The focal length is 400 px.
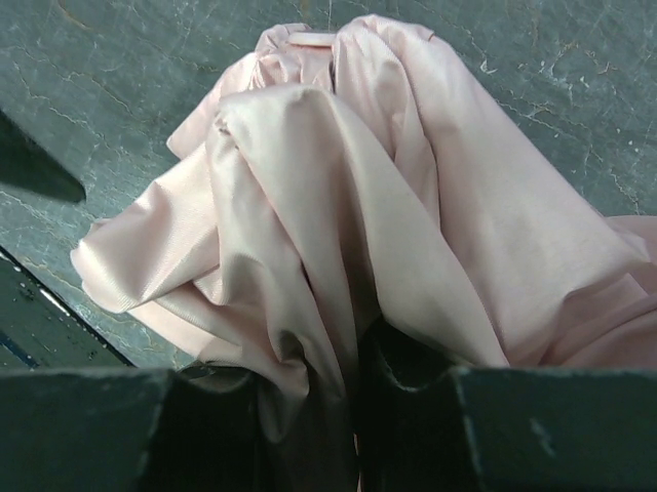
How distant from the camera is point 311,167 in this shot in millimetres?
72

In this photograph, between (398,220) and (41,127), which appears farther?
(41,127)

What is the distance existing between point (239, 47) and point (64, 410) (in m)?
0.315

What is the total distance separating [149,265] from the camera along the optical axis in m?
0.074

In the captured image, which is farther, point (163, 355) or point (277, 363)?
point (163, 355)

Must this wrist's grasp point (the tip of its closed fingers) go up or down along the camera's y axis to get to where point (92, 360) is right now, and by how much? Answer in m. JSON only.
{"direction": "down", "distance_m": 0.080}

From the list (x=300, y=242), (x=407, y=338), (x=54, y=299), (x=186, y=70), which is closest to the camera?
(x=300, y=242)

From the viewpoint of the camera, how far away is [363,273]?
0.082m

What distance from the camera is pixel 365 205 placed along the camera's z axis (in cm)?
7.2

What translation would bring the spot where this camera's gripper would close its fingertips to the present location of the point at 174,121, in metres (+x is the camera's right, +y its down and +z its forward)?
(-0.116, -0.116, 0.161)

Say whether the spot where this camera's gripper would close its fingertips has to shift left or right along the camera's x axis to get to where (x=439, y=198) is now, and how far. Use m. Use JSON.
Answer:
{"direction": "right", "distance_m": 0.026}

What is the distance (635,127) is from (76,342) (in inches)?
18.95

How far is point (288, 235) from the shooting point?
70 millimetres

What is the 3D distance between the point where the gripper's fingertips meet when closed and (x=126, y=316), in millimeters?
257

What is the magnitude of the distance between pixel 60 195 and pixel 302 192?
16.3 cm

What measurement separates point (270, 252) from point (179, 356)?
314 millimetres

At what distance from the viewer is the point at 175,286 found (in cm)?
7.3

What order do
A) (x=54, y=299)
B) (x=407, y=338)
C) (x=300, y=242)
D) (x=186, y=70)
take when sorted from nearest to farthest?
(x=300, y=242), (x=407, y=338), (x=186, y=70), (x=54, y=299)

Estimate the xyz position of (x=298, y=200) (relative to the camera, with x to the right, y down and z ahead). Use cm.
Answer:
(-0.5, -0.8, 7.0)

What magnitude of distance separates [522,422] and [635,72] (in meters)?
0.362

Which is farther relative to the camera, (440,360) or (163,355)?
(163,355)

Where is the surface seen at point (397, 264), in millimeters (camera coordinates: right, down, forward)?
(13, 3, 72)

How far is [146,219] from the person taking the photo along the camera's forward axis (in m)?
0.077

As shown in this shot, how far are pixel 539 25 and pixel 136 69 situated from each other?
301 mm

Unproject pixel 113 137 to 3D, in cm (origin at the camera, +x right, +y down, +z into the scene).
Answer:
(-16.8, -8.7, 31.5)

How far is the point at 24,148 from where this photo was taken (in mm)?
163

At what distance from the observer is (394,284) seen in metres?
0.074
